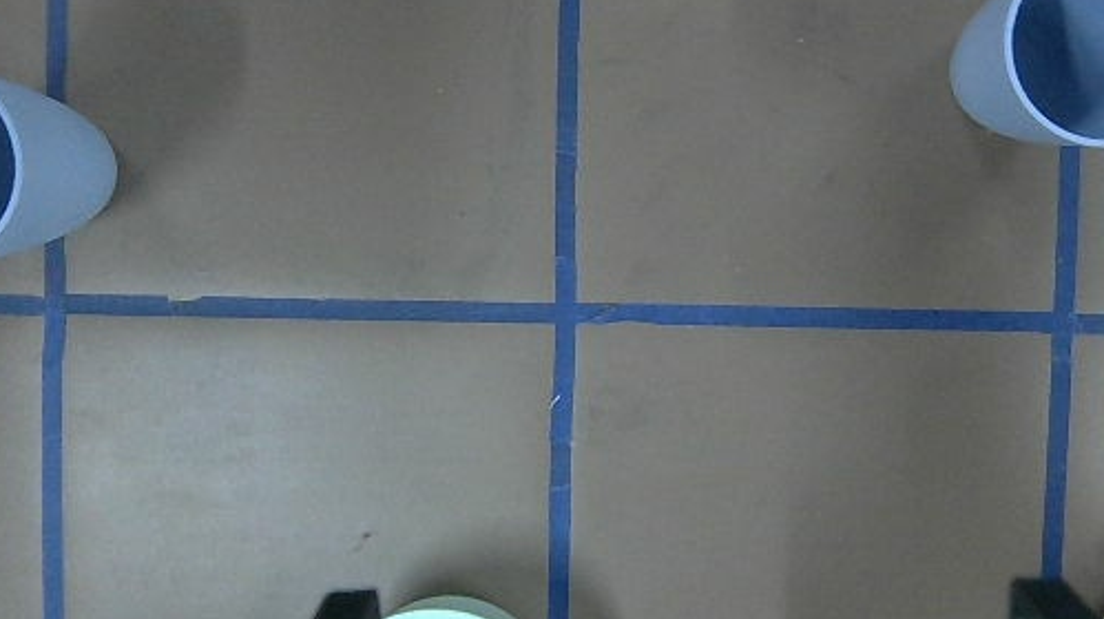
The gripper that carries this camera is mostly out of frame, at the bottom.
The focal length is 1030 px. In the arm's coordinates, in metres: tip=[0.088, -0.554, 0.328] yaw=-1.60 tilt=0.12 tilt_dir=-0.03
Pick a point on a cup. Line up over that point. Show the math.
Cup: pixel (36, 149)
Going straight down, the gripper lands at: (645, 371)
Gap right in the picture ~ -0.241 m
Gap up in the picture ~ 0.102 m
Picture right, in the arm's axes = (cos(yaw), sin(yaw)) = (cos(-1.60), sin(-1.60)) = (-0.029, -1.000)
Picture up, in the arm's axes = (-sin(yaw), cos(yaw)) = (1.000, -0.029)
Move = gap right * picture right + gap up * picture up = -0.241 * (-0.029, -1.000) + 0.102 * (1.000, -0.029) = (0.109, 0.238) m
New position = tip + move = (0.088, -0.554) + (0.109, 0.238) = (0.197, -0.316) m
Distance to move = sqrt(0.109**2 + 0.238**2) = 0.262 m
Lined up before moving (within 0.02 m)? 0.262 >= 0.02, so no
